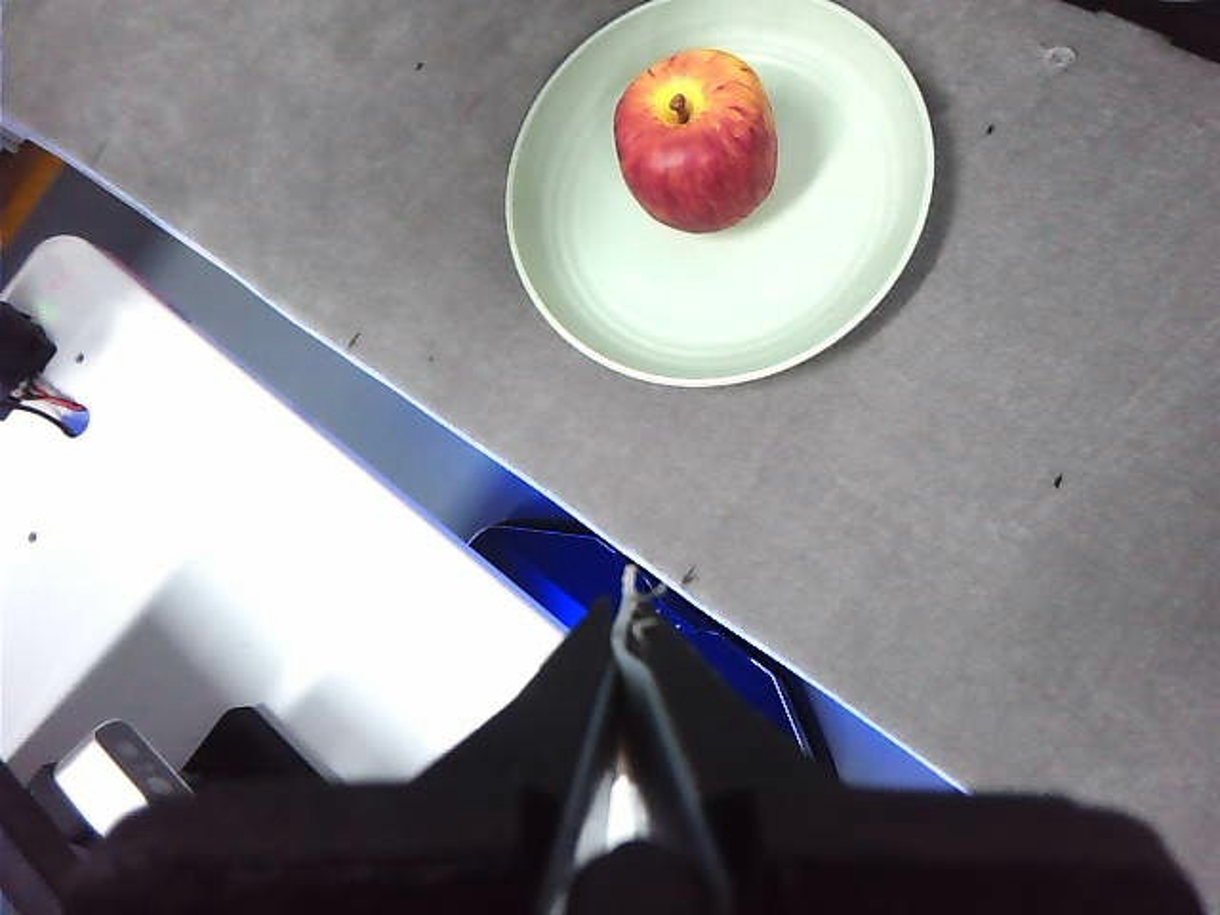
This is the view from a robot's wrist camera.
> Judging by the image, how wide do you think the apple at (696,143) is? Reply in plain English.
About 66 mm.
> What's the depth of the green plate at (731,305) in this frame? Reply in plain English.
It's about 406 mm away.
